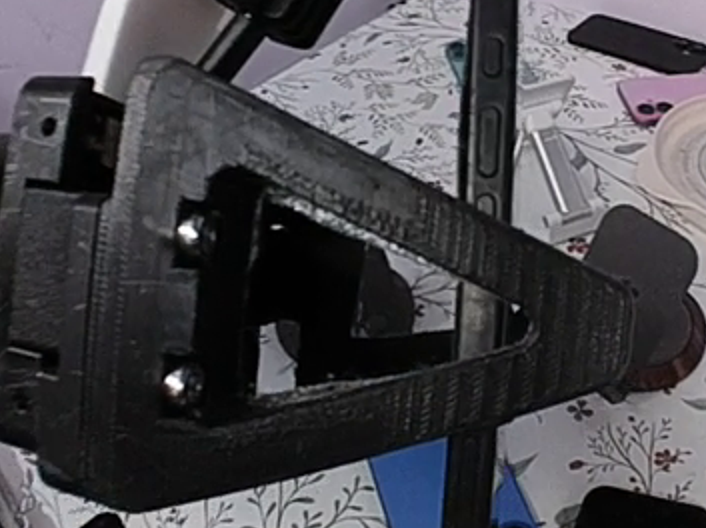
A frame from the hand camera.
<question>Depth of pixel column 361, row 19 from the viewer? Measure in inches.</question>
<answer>It's 33.6 in away.</answer>
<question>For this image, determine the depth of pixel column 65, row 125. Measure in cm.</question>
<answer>That's 10.1 cm.</answer>
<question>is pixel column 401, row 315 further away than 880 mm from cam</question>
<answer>No</answer>
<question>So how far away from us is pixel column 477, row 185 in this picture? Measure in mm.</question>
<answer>Approximately 102 mm.</answer>
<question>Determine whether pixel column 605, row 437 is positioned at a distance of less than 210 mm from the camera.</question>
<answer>No</answer>
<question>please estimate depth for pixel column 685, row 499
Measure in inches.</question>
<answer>12.5 in, roughly.</answer>
